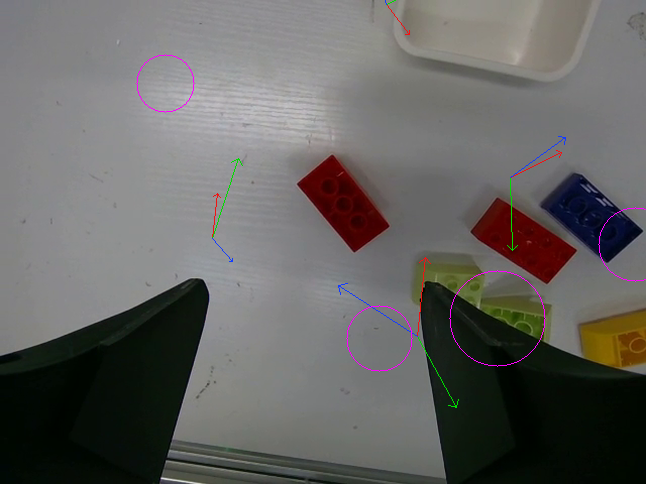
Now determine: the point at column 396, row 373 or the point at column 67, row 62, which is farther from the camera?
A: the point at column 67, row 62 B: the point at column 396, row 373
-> B
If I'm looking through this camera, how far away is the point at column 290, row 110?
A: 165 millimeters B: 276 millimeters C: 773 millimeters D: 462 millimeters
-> B
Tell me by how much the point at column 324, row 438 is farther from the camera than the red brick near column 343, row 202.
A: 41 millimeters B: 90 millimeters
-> B
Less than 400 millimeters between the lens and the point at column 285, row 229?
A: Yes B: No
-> A
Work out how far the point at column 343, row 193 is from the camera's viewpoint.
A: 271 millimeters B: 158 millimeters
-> A
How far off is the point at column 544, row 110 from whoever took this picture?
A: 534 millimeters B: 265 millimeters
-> B
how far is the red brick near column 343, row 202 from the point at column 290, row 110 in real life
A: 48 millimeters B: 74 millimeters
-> B
